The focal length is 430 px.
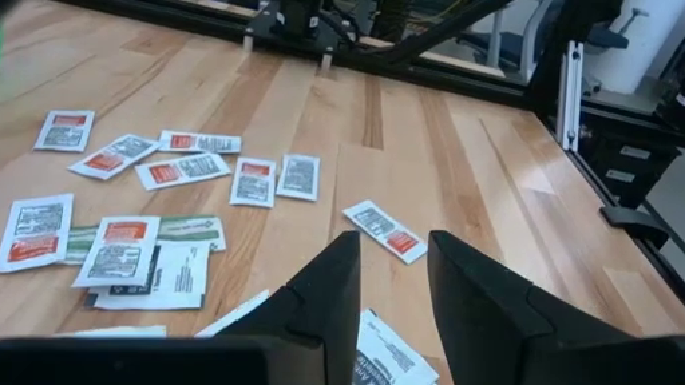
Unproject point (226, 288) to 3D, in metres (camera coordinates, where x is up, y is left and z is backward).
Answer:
(-0.053, 0.064, -0.246)

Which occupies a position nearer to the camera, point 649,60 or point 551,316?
point 551,316

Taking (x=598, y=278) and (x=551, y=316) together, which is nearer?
(x=551, y=316)

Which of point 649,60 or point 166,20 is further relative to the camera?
point 649,60

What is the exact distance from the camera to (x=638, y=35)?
333.5 cm

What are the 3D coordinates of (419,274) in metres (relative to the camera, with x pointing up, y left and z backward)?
(-0.054, -0.051, -0.287)

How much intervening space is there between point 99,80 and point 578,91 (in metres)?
0.55

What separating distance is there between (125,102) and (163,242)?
19.2cm

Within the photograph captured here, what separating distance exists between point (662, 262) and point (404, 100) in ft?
1.04

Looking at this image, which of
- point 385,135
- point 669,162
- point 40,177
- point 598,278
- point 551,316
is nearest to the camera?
point 551,316

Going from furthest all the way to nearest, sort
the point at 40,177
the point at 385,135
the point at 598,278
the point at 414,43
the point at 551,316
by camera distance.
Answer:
the point at 414,43 → the point at 385,135 → the point at 598,278 → the point at 40,177 → the point at 551,316

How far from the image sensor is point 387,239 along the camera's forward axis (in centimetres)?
30.8

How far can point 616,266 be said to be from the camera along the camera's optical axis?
34.2 cm

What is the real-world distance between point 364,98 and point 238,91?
14.9 cm

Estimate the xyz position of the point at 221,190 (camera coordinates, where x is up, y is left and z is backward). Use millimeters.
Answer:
(2, 87, -316)

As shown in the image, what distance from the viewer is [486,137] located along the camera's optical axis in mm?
501

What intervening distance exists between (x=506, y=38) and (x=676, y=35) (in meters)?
2.20

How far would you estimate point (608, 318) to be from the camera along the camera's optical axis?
289 mm

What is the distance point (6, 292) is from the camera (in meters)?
0.22

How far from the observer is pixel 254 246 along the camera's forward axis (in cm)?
27.7

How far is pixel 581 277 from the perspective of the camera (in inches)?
12.61

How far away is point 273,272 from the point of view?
26.3cm

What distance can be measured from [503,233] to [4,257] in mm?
329
